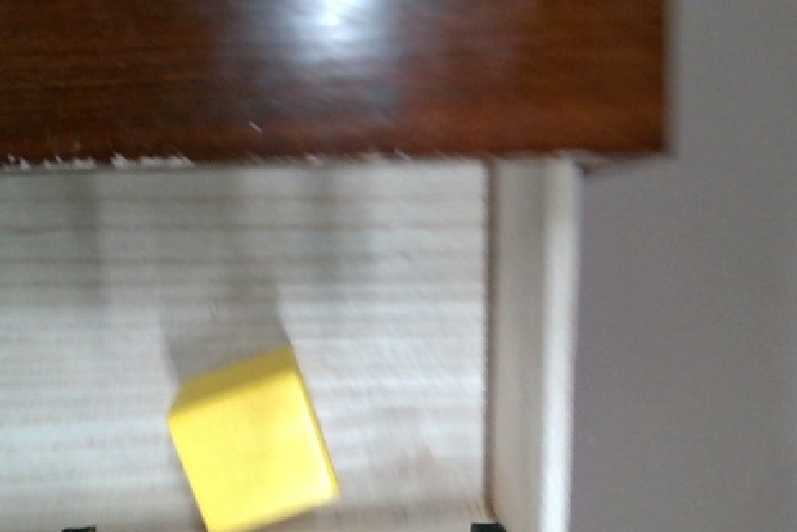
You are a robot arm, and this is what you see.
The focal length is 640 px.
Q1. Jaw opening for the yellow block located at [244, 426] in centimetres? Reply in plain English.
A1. A grasp on the yellow block located at [244, 426] requires a jaw opening of about 5.3 centimetres.

